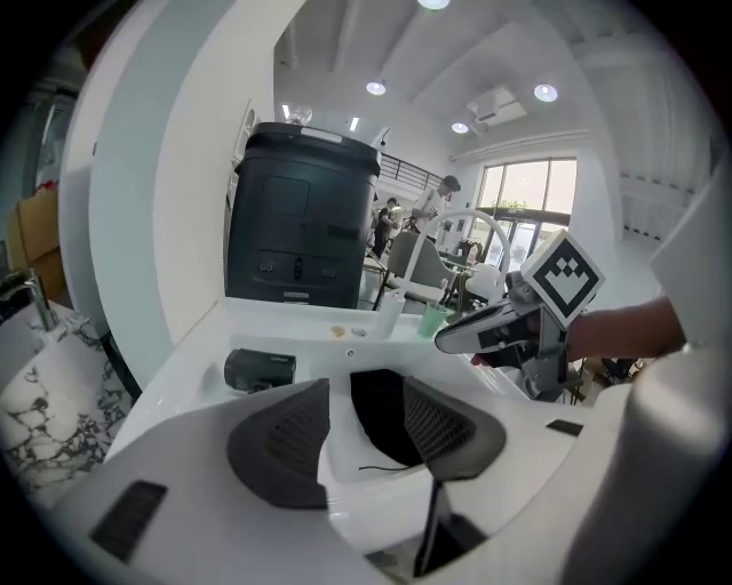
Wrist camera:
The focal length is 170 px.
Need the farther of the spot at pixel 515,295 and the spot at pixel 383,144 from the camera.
The spot at pixel 383,144
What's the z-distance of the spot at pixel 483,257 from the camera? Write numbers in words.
One hundred eighty-eight inches
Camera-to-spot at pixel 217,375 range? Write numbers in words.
Ten inches
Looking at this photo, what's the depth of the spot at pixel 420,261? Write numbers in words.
Thirty-six inches
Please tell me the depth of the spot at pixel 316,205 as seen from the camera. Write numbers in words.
Twenty-one inches
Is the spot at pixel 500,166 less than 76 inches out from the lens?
No
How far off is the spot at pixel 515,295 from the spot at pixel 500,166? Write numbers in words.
Two hundred seventy-one inches
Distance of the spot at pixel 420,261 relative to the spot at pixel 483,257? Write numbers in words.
Two hundred eight inches
